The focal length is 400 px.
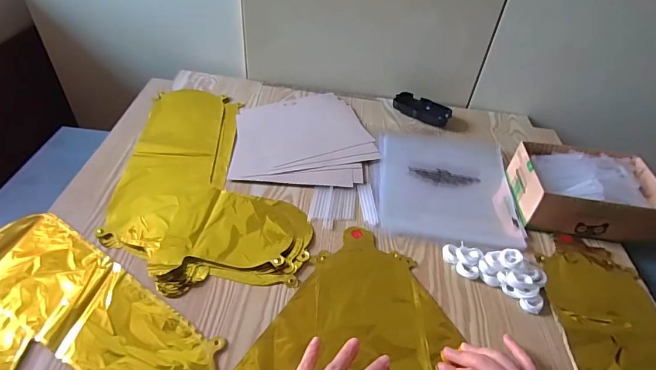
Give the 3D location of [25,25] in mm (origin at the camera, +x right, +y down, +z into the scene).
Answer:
(-772, -406, 1017)

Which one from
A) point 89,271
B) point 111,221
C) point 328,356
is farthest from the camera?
point 111,221

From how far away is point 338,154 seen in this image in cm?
67.5

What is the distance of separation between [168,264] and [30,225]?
0.668 ft

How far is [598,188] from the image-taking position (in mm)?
551

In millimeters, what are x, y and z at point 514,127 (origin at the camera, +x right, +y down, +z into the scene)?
(374, -115, 798)

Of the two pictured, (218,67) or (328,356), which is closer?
(328,356)

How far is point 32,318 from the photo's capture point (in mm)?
430

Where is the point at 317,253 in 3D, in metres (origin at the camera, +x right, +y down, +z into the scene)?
(-0.013, 0.090, 0.521)

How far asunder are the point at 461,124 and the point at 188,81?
0.549 m

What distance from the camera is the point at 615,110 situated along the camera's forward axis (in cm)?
97.3

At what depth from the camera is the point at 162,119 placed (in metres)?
0.700

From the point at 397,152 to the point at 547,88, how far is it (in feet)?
2.010

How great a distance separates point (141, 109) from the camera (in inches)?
28.03

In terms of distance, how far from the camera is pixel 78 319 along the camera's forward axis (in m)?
0.431

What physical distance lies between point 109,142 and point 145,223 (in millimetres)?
209

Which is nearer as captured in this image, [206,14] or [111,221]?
[111,221]

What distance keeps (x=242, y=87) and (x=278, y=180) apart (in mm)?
281

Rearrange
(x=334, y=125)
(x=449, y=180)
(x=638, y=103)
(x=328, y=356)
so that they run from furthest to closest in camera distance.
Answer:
(x=638, y=103)
(x=334, y=125)
(x=449, y=180)
(x=328, y=356)

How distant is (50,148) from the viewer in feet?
2.170

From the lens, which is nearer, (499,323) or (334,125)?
(499,323)

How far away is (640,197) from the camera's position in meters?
0.577

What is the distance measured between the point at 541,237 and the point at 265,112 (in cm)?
50.7
